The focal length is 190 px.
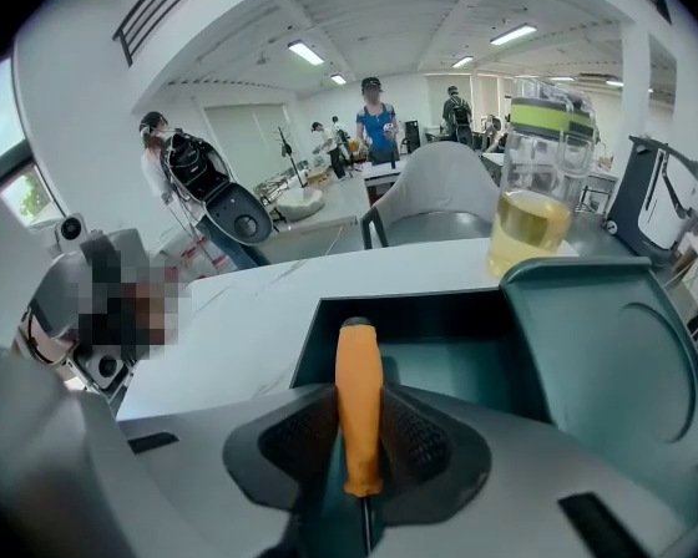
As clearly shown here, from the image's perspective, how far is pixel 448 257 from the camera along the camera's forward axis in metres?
0.201

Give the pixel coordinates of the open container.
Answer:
[398,307]

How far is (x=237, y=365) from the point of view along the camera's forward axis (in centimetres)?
18.0

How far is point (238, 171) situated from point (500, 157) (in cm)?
383.6

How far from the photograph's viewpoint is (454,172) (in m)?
0.602

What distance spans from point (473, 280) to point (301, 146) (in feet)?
20.295

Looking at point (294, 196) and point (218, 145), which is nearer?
point (218, 145)

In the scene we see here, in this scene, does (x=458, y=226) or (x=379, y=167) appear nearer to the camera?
(x=458, y=226)

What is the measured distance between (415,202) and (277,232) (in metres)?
2.814

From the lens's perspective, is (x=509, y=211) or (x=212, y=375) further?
(x=212, y=375)

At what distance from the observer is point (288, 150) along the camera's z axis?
3781 mm

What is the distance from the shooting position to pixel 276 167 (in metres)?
4.073

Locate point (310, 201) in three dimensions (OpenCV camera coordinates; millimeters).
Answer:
(-695, -1418, 3302)

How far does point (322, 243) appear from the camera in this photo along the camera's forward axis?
1889 millimetres

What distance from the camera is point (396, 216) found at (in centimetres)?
73.8

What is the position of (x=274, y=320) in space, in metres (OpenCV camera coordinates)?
(-0.086, 0.048, 0.208)

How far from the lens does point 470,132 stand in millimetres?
2471

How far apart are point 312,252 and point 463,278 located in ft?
5.614
